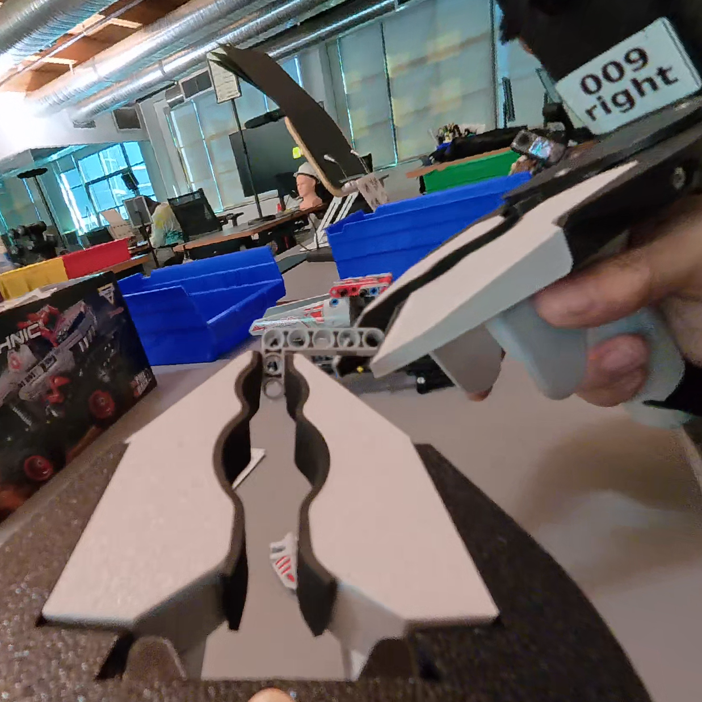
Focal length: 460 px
A string stretched from the point at (211, 225) to the point at (349, 318) would measure 176.0in.
From the viewpoint of this photo, the point at (197, 285) is 29.7in away.
The distance between the camera and the point at (597, 486) comes out to 9.8in.
The estimated depth of the point at (211, 225) from the camera is 175.3in.
Relative to the camera, the point at (349, 318) sits at a depth of 14.7in.
